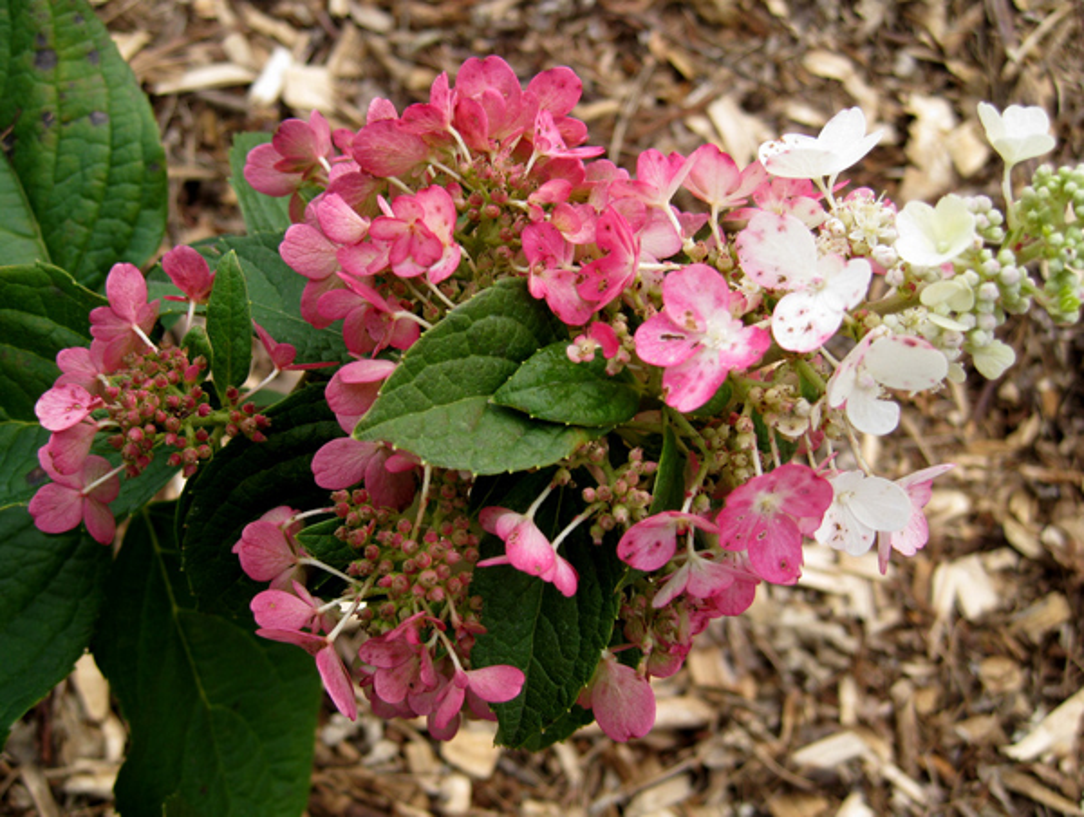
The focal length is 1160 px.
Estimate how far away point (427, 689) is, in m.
0.249
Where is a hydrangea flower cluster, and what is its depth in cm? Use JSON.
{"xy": [636, 324], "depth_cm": 25.4}
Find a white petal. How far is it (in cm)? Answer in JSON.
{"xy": [906, 364], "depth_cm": 22.0}
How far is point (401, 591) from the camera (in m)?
0.236
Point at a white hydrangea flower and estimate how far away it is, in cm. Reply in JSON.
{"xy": [821, 149], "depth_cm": 24.6}
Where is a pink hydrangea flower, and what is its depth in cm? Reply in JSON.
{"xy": [698, 337], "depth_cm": 22.7}
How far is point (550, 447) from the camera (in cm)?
23.1
